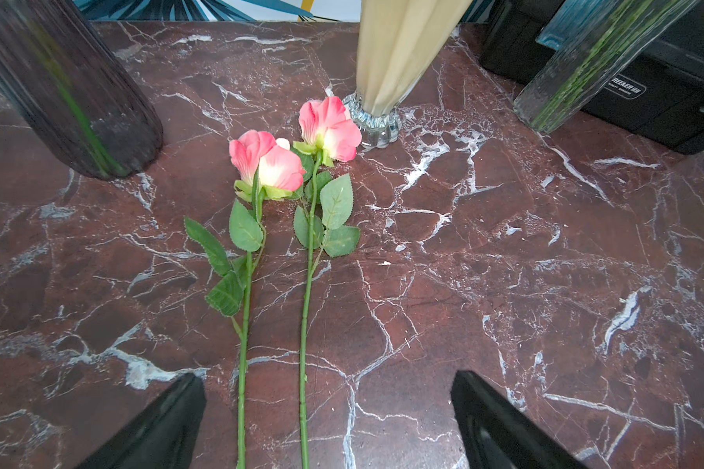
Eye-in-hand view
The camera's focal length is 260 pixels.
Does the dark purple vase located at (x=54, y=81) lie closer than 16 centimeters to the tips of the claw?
no
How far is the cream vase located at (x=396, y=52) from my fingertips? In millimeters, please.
roughly 267 millimeters
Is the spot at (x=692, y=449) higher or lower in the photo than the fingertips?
lower
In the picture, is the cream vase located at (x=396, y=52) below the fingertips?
no
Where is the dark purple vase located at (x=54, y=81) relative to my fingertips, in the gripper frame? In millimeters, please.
212 millimeters to the left, 95 millimeters up and 169 millimeters forward
